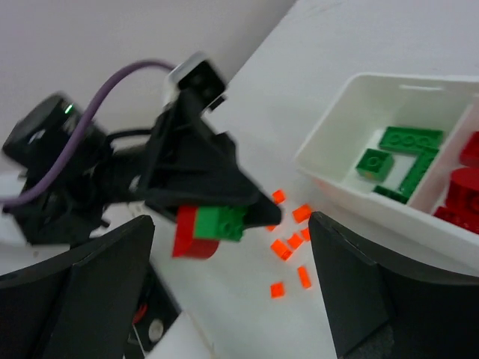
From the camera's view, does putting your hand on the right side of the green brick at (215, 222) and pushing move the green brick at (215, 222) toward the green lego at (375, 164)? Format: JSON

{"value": "no"}

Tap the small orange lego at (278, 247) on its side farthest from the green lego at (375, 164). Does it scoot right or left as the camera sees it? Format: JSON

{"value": "right"}

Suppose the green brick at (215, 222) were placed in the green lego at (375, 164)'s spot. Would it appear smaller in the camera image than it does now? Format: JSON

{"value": "yes"}

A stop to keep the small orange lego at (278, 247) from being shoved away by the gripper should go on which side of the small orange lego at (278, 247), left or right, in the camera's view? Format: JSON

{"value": "right"}

